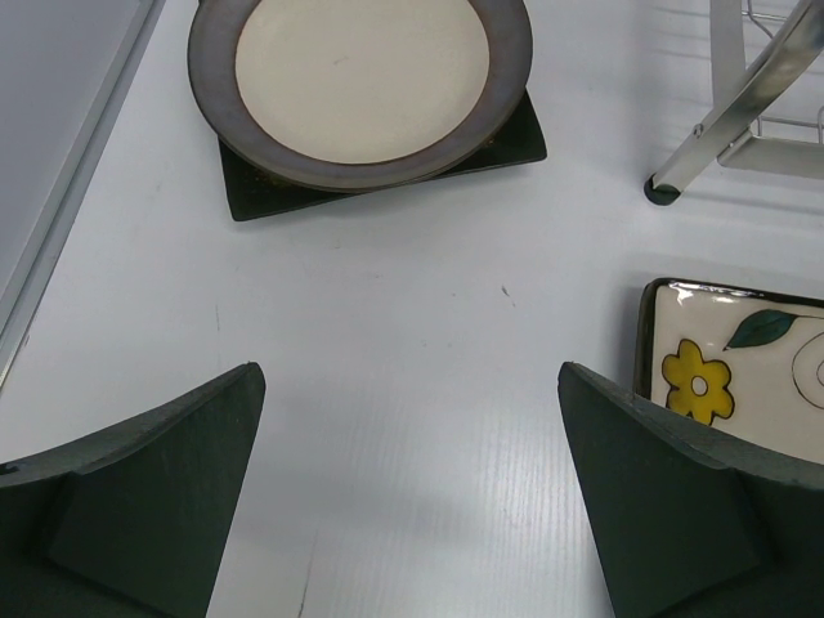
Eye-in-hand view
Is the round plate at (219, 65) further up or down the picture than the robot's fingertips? up
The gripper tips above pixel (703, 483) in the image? yes
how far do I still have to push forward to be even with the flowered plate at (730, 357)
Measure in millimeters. 86 millimeters
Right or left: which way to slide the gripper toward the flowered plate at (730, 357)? right
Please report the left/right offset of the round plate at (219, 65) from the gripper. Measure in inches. 5.0 inches left
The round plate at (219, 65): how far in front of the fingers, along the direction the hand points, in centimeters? 25.5 centimeters
